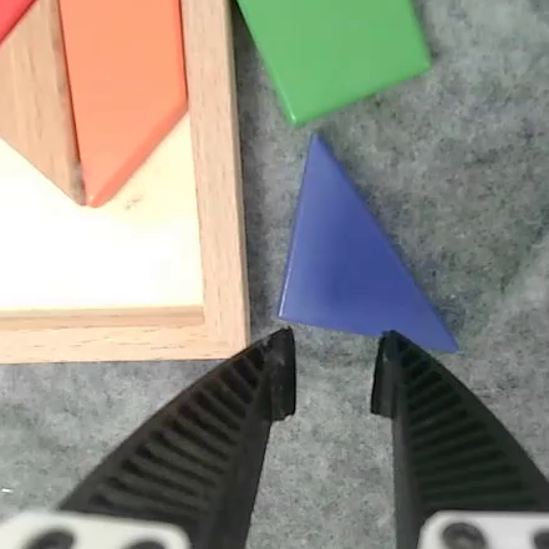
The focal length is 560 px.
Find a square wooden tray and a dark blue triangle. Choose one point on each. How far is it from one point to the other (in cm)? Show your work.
Square wooden tray: pixel (164, 314), depth ≈ 14.8 cm
Dark blue triangle: pixel (347, 283), depth ≈ 14.5 cm
Gap in the image plane ≈ 4.8 cm
Depth gap = 14.8 − 14.5 = 0.3 cm
Straight-line distance = √(gap in the image plane² + depth gap²) = √(4.8² + 0.3²) = 4.8 cm
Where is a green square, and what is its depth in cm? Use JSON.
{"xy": [334, 25], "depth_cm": 12.6}
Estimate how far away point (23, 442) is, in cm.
16.4
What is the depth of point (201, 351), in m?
0.145
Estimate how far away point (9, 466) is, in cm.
16.6
